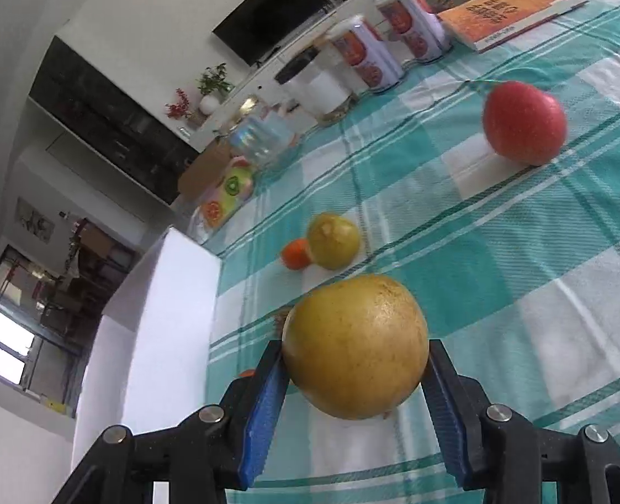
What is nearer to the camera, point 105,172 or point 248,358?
point 248,358

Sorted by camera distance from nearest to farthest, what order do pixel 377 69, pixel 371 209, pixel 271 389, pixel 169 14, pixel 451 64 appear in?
pixel 271 389, pixel 371 209, pixel 451 64, pixel 377 69, pixel 169 14

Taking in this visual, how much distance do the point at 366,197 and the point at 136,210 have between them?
4.70m

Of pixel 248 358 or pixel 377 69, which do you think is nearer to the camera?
pixel 248 358

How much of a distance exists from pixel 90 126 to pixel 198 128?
3.954 ft

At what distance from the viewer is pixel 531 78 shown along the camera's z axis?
0.862 feet

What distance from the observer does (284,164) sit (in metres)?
0.55

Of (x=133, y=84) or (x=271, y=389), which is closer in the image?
(x=271, y=389)

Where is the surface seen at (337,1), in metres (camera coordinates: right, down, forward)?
(0.148, -1.981, 2.159)

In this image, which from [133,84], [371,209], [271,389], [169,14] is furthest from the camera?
[133,84]

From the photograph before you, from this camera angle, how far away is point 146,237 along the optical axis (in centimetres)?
404.0

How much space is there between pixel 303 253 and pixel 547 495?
294 millimetres

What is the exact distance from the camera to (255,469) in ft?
0.23

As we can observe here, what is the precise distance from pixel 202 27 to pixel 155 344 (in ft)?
9.55

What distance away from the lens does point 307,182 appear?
45.8cm

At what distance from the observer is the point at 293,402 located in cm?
26.8

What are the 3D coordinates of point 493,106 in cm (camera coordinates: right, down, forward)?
(12.7, -10.5, 20.0)

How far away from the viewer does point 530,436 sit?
0.185 feet

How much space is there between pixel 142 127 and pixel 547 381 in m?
3.47

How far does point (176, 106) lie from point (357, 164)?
3011 millimetres

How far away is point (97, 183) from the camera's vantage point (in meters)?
3.98

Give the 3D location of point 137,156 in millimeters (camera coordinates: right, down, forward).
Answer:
(-1788, -965, 3065)

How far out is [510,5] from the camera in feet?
1.05
